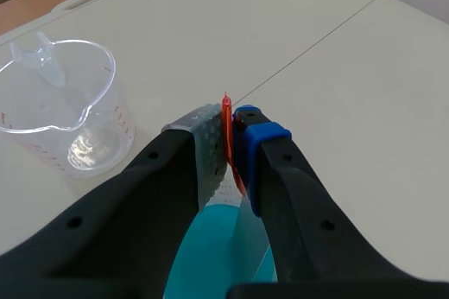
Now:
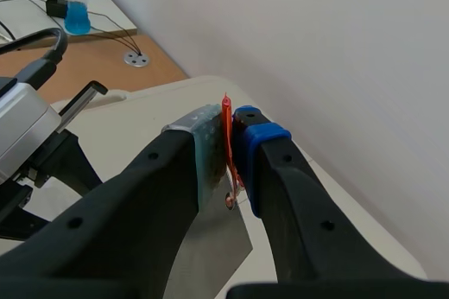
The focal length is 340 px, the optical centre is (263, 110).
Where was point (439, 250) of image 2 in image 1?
out of view
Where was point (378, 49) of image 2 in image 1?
out of view
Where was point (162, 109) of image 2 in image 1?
out of view
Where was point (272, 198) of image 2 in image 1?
on the gripper
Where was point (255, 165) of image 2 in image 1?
on the gripper
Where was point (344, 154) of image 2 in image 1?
out of view
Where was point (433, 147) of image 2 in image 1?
out of view
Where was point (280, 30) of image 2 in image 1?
out of view
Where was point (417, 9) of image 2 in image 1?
out of view
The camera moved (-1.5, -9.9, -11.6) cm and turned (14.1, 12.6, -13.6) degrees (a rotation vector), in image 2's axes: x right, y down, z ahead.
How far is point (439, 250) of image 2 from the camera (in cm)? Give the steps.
In image 1: out of view, so can't triangulate
Estimated depth ≈ 63.9 cm
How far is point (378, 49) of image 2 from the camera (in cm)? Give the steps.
In image 1: out of view, so can't triangulate
Estimated depth ≈ 61.3 cm
